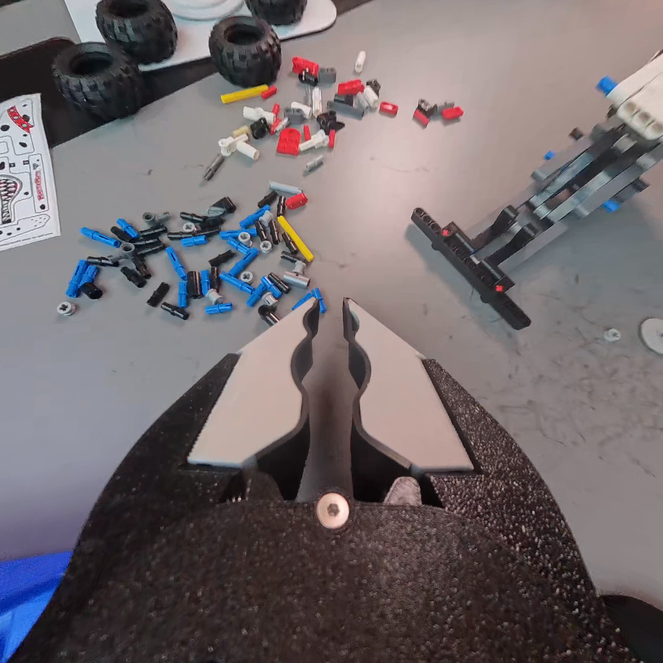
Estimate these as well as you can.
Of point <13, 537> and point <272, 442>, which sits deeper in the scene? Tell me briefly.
Looks like point <13, 537>.
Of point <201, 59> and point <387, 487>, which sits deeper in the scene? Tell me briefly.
Looks like point <201, 59>.
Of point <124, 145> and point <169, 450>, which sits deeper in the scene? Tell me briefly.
Looks like point <124, 145>.
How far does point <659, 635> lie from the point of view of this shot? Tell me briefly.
It's 11.9cm away.
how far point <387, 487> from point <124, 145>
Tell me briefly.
Just about 27.9cm.
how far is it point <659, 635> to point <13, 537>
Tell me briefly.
It comes to 29.0cm.
